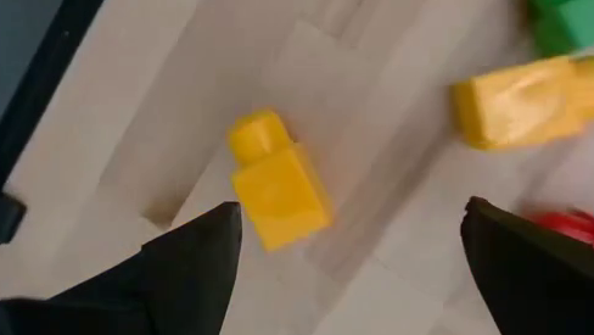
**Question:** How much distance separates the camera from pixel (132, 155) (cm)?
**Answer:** About 20.7 centimeters.

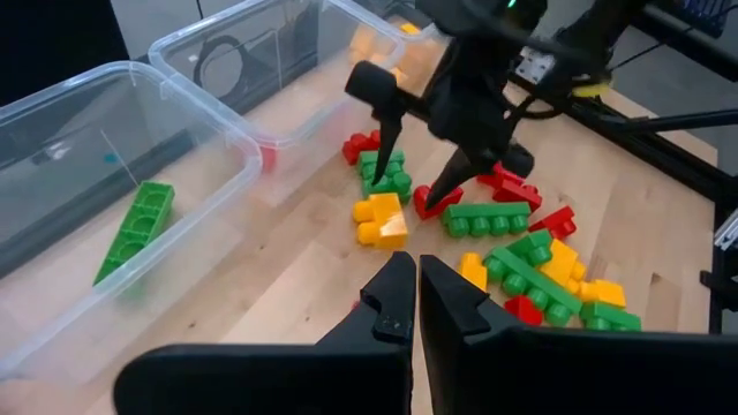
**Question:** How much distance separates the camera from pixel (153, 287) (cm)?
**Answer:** About 33.4 centimeters.

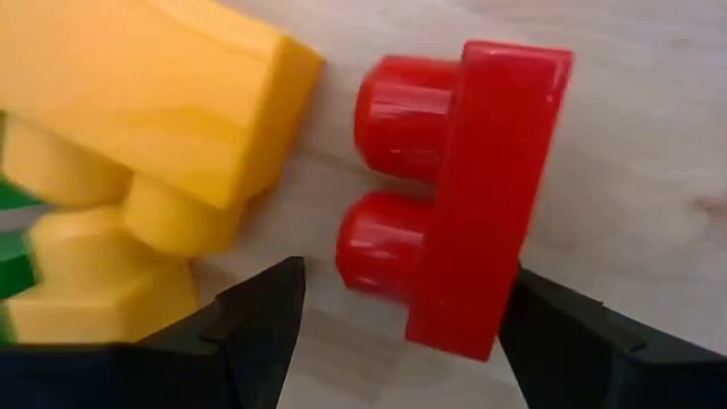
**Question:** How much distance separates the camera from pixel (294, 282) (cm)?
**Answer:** About 9.1 centimeters.

